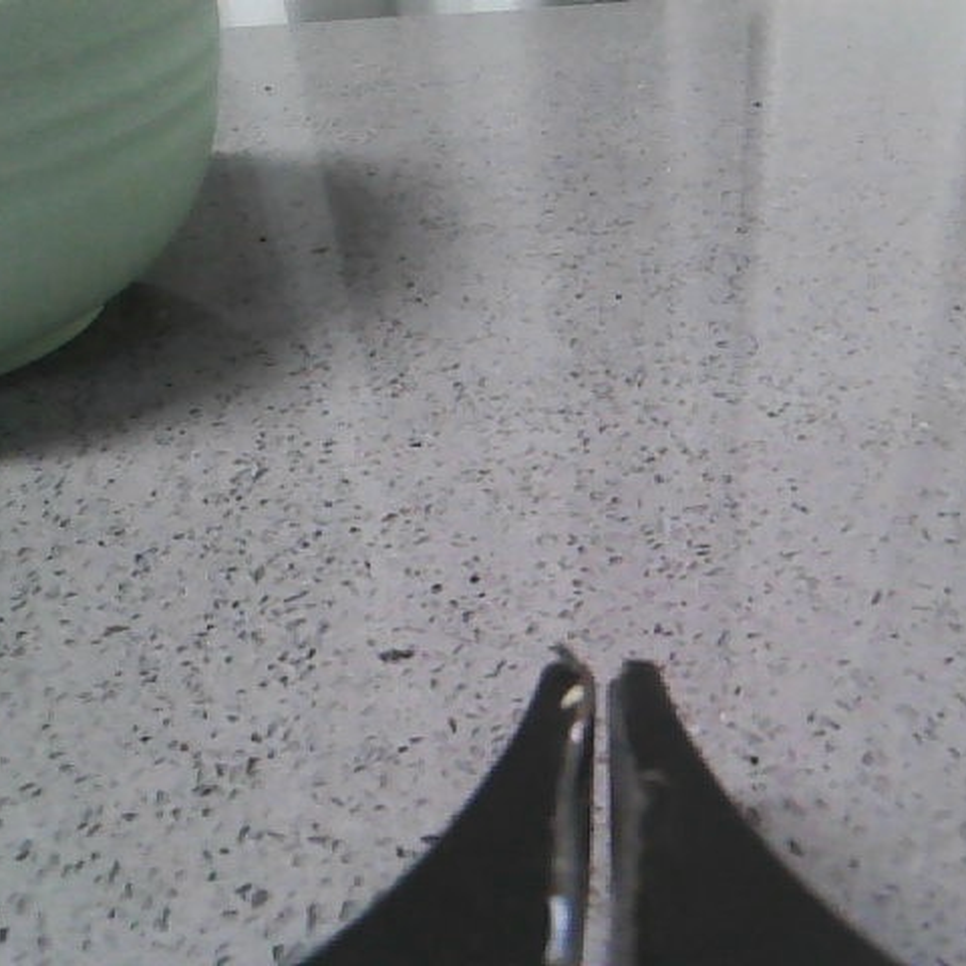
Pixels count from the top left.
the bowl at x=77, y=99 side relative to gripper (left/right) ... left
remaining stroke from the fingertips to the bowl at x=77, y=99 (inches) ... 4.9
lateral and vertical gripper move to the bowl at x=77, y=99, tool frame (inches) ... left: 4.2; up: 2.7
